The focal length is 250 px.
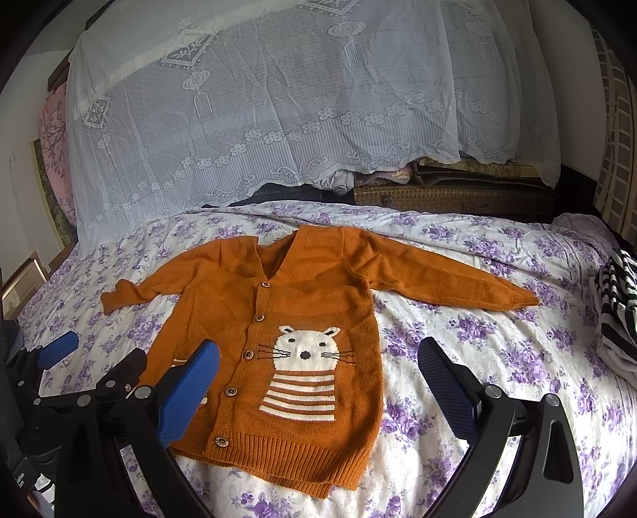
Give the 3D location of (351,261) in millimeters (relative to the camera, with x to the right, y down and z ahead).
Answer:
(50, -15, 386)

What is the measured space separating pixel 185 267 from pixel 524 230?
2.200 ft

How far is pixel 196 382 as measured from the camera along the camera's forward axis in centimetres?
8.4

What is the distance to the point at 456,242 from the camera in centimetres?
36.8

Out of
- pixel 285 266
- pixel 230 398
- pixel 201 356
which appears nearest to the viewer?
pixel 201 356

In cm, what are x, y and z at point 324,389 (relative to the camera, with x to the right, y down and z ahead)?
(0.4, 11.5, 22.1)

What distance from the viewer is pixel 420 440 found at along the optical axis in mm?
169

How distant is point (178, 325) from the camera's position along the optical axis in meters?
0.310

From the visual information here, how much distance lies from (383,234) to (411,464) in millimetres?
359

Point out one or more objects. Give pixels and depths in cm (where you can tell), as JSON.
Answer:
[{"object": "woven box", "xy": [458, 199], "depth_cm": 58.9}, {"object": "folded black-and-white striped garment", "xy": [615, 307]}, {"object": "small orange knit cardigan", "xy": [319, 295], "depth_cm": 33.5}]

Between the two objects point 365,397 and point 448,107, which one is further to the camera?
point 448,107

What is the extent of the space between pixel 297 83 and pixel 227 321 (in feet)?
1.947

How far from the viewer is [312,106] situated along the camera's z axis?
0.535 metres

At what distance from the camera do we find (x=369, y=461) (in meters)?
0.159

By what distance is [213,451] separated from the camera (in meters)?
0.159

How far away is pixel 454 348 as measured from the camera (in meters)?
0.245

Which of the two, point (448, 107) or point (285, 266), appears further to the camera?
point (448, 107)

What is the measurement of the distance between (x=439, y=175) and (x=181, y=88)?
2.614ft
